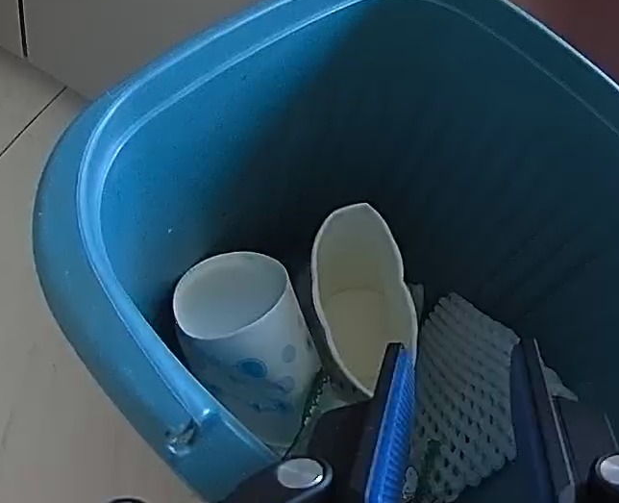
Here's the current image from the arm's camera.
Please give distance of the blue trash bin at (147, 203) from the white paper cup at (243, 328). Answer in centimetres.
~7 centimetres
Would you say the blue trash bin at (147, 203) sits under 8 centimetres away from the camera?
nope
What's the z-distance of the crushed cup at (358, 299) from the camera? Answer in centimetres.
~27 centimetres
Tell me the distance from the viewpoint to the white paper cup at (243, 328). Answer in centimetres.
~24 centimetres
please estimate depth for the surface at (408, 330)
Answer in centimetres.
~26 centimetres
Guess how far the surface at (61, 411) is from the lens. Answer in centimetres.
~73 centimetres
